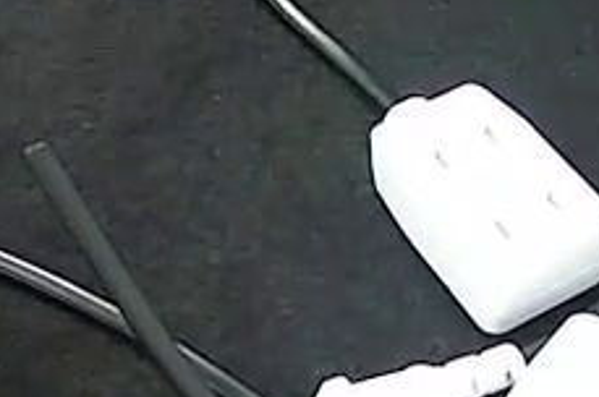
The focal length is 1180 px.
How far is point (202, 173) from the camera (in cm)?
25.7
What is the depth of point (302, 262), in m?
0.244
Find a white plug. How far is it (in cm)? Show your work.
Location: (508, 225)
Edges: (409, 99), (569, 299)
Size in the image = √((569 − 409)² + (299 − 99)²) = 256 px
True size ≈ 5.3 cm
Distance = focal length × true size / size in the image = 1180 × 5.3 / 256 = 24.4 cm
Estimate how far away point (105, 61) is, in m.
0.276
